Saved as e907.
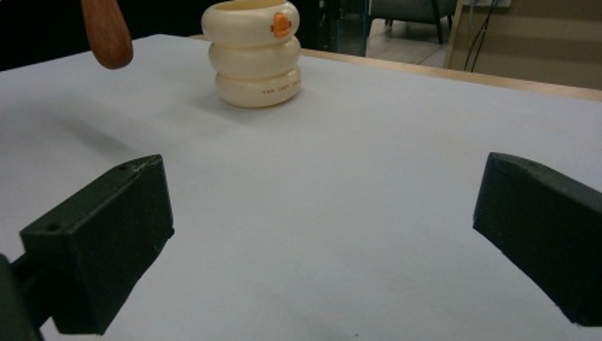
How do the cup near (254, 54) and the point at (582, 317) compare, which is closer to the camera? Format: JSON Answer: {"result": "point at (582, 317)"}
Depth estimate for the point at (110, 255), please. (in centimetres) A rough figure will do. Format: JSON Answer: {"result_cm": 6}
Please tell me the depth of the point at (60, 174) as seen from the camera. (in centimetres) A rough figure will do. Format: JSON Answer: {"result_cm": 26}
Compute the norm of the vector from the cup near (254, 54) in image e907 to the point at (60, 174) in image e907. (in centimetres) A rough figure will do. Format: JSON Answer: {"result_cm": 21}
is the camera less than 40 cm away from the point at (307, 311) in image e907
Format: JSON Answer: {"result": true}
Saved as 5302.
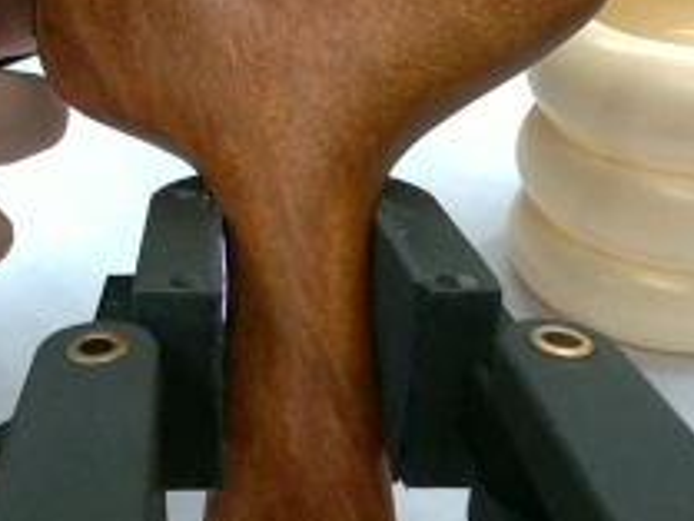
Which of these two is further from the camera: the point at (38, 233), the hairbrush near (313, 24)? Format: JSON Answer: {"result": "point at (38, 233)"}
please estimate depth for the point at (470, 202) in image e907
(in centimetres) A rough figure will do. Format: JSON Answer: {"result_cm": 21}
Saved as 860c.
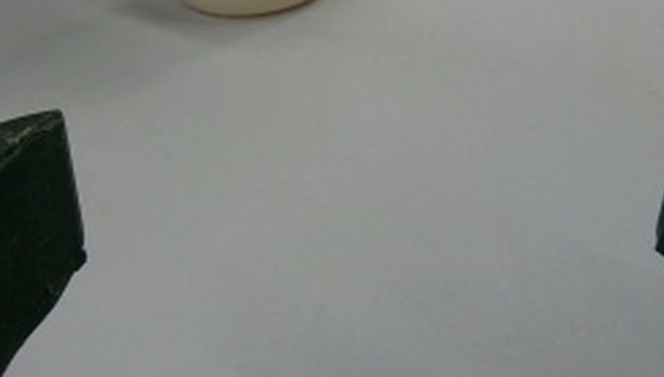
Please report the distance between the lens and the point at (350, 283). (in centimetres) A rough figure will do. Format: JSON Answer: {"result_cm": 18}
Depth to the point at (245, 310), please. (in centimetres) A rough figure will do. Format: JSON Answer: {"result_cm": 18}
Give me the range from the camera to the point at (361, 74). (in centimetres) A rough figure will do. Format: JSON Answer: {"result_cm": 28}
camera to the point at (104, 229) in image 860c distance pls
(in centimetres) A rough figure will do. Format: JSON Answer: {"result_cm": 21}
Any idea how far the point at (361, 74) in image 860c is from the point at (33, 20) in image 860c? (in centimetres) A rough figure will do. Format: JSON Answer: {"result_cm": 22}
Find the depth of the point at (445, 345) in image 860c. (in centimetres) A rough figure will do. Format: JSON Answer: {"result_cm": 16}
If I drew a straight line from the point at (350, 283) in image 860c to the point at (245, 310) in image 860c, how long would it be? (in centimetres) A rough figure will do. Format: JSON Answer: {"result_cm": 3}
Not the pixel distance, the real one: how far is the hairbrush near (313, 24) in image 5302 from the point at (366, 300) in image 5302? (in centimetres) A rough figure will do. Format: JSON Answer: {"result_cm": 4}
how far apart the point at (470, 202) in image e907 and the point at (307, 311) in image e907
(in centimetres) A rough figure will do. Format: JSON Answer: {"result_cm": 14}
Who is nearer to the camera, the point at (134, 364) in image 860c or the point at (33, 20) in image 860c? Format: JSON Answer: {"result": "point at (134, 364) in image 860c"}
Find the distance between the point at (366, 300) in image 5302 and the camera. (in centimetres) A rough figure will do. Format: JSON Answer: {"result_cm": 9}
